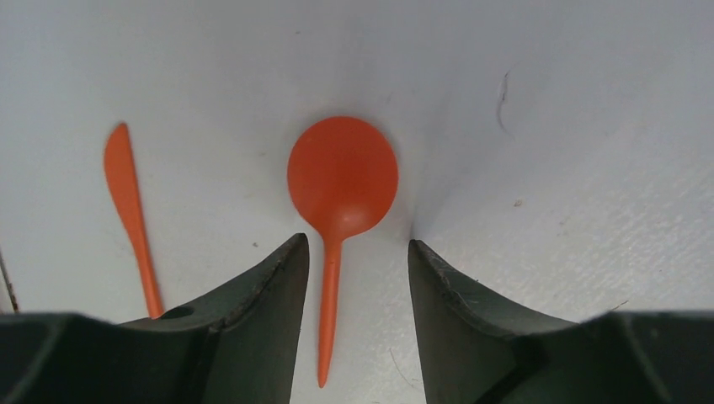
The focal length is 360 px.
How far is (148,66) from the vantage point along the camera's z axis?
131mm

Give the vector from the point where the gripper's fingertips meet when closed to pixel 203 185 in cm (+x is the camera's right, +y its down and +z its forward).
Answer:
(-6.6, -2.6, 0.7)

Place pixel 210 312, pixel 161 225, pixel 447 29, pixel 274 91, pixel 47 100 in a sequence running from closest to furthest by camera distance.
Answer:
pixel 210 312 < pixel 447 29 < pixel 274 91 < pixel 47 100 < pixel 161 225

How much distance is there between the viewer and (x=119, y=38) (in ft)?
0.416

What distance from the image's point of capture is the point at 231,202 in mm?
159

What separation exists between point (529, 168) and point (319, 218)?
0.077m

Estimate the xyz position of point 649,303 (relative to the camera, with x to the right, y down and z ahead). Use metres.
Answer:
(0.119, 0.041, 0.147)

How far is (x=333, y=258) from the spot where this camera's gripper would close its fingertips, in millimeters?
14

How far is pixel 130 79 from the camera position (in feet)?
0.442

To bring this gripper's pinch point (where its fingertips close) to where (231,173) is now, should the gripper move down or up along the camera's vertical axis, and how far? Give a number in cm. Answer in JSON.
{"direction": "up", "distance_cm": 3.0}

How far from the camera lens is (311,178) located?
0.438 feet

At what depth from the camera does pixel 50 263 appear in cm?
21.1

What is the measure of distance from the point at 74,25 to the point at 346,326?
0.563 ft

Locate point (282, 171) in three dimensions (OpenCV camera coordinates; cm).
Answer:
(-3.1, -1.3, 14.5)

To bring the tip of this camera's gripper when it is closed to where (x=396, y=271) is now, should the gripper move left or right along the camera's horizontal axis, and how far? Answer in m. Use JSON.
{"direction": "right", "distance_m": 0.019}

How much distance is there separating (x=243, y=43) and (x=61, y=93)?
0.085 m

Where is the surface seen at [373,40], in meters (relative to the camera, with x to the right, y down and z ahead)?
(0.005, -0.051, 0.112)

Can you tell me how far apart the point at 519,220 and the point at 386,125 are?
63 millimetres

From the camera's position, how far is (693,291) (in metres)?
0.140

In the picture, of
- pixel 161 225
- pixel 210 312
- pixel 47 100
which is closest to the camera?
pixel 210 312

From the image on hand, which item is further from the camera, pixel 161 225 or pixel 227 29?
pixel 161 225

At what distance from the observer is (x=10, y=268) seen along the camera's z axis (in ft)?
0.726

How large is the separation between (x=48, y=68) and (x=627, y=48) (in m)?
0.200

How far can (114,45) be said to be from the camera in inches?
5.07

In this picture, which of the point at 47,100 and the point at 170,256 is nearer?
the point at 47,100

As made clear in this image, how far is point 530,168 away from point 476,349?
0.275 feet

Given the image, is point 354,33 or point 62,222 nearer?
point 354,33
